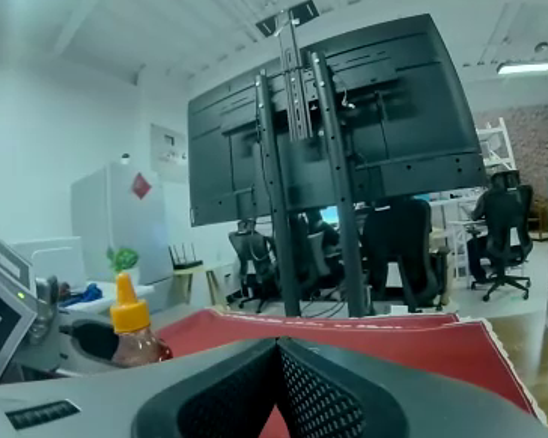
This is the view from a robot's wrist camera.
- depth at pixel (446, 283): 139 cm.
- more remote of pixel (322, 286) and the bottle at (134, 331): Pixel (322, 286).
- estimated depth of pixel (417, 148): 66 cm.
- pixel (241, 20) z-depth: 192 cm.
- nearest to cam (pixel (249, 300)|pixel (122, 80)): Pixel (122, 80).
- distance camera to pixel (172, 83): 253 cm.
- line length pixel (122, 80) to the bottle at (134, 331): 307 cm.
